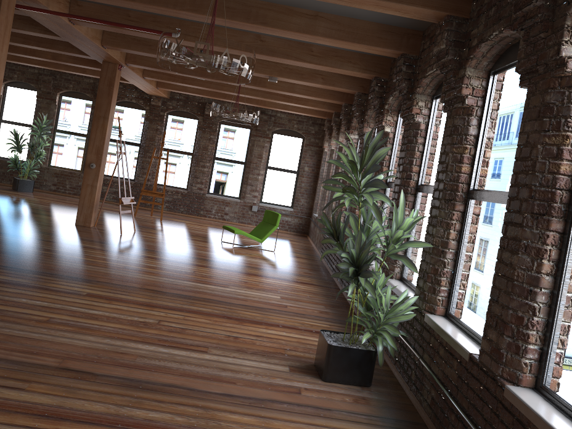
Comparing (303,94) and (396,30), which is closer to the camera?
(396,30)

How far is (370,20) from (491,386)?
4028mm

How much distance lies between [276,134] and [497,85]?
1123cm

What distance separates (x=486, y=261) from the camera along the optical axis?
3.87 meters

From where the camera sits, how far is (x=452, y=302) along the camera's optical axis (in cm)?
439

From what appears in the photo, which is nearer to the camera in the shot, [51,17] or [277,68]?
[51,17]

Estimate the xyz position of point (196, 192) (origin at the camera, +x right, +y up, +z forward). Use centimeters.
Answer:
(-247, 62, 1506)

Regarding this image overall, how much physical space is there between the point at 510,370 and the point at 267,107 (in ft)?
35.4

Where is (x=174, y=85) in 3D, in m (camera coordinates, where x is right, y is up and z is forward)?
(-2.68, 3.08, 12.94)

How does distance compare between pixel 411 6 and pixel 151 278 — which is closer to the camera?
pixel 411 6

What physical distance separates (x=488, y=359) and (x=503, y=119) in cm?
178

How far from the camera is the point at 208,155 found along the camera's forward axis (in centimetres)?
1500

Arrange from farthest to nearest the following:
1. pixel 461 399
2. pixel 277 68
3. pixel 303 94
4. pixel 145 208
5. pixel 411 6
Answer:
pixel 145 208, pixel 303 94, pixel 277 68, pixel 411 6, pixel 461 399

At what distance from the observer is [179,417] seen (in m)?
3.47

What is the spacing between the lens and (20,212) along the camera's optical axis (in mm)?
10585

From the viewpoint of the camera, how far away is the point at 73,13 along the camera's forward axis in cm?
708

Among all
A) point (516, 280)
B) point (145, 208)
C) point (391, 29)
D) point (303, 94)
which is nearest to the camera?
point (516, 280)

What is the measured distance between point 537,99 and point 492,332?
1.38 m

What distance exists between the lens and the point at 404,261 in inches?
167

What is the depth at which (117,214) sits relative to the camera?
1287 centimetres

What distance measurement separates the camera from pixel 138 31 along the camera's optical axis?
7.13 meters

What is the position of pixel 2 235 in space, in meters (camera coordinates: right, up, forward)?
(-4.16, -0.31, 8.07)

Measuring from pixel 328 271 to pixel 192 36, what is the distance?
6512 millimetres
